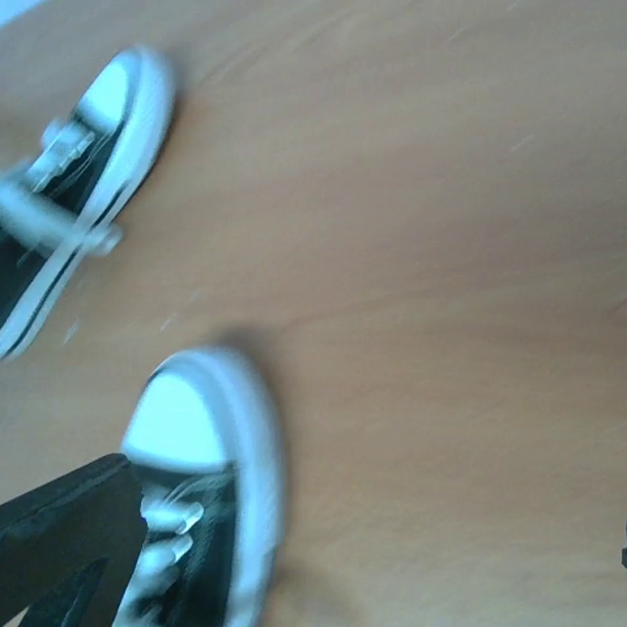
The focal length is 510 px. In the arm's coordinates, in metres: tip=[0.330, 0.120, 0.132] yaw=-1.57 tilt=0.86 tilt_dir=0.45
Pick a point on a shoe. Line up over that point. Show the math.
Shoe: at (52, 208)
Going straight down, the gripper lands at: (532, 484)
Offset right in the image ≈ -0.292 m
Offset up in the image ≈ 0.171 m
Image right, in the arm's axes = (cos(yaw), sin(yaw)) = (cos(-1.57), sin(-1.57)) = (0.001, -1.000)
Image up, in the arm's axes = (-sin(yaw), cos(yaw)) = (1.000, 0.001)
Move = offset right * image right + offset up * image up = -0.292 * (0.001, -1.000) + 0.171 * (1.000, 0.001) = (0.171, 0.292) m
Goal = tip + move = (0.330, 0.120) + (0.171, 0.292) = (0.501, 0.412) m
Length of the move = sqrt(0.171^2 + 0.292^2) = 0.338 m
Lined up before moving (within 0.02 m)? 0.338 >= 0.02, so no
